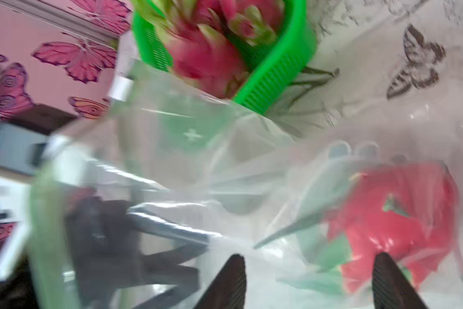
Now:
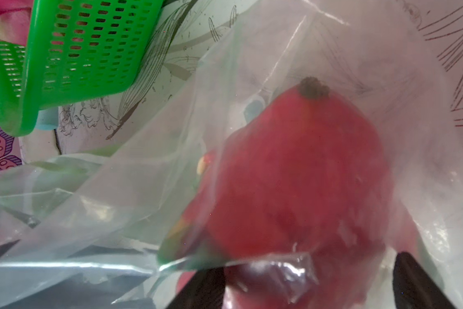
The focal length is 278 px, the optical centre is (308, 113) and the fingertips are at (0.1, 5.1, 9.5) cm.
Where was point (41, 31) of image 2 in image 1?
[242, 97]
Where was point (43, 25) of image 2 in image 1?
[244, 94]
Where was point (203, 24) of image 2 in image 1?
[316, 103]
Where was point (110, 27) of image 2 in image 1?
[263, 97]
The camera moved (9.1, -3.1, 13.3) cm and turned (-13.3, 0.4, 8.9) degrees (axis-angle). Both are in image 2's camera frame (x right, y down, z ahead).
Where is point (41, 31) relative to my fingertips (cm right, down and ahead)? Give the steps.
In image 1: (242, 97)
Lens distortion: small
Without the rotation = (242, 97) rotated by (13.3, -0.4, -8.9) degrees = (231, 42)
Shift in x = 231 - 41 = 190 px
Pixels from centre = 231 - 308 = -77 px
Depth = (focal length * move right - pixels from centre * move ahead) / shift = (278 * 9.1 - (-77) * 13.3) / 190 = (2529.8 - (-1024.1)) / 190 = 3553.9 / 190 = 18.7 cm
Right of the camera: about -18.0 cm
Down from the camera: about -5.1 cm
Offset = (right, down, depth) - fingertips = (-18.0, -5.1, 18.7) - (0.1, 5.1, 9.5) = (-18.1, -10.2, 9.2) cm
Between the fingers? no
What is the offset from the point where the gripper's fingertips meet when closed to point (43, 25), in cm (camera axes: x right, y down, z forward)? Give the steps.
In image 1: (244, 94)
Lens distortion: small
Without the rotation = (244, 94) rotated by (13.3, -0.4, -8.9) degrees = (232, 38)
Shift in x = 232 - 43 = 189 px
Pixels from centre = 232 - 308 = -76 px
Depth = (focal length * move right - pixels from centre * move ahead) / shift = (278 * 9.1 - (-76) * 13.3) / 189 = (2529.8 - (-1010.8)) / 189 = 3540.6 / 189 = 18.7 cm
Right of the camera: about -17.9 cm
Down from the camera: about -5.5 cm
Offset = (right, down, depth) - fingertips = (-17.9, -5.5, 18.7) - (0.1, 5.1, 9.5) = (-18.0, -10.6, 9.2) cm
Between the fingers? no
